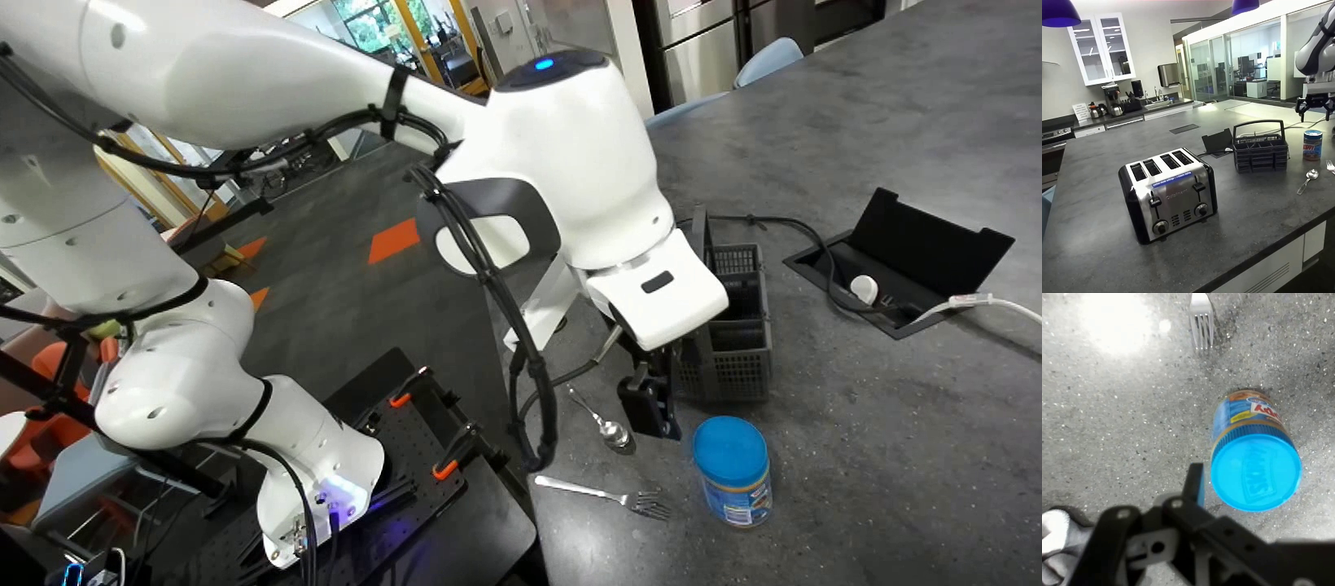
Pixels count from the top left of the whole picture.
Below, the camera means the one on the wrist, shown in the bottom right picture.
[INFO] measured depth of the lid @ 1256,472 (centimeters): 22.2
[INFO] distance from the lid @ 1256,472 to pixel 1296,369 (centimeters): 14.9
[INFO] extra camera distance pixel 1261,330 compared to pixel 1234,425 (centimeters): 6.0
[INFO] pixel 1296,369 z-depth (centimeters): 31.0
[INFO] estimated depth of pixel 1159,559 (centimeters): 11.8
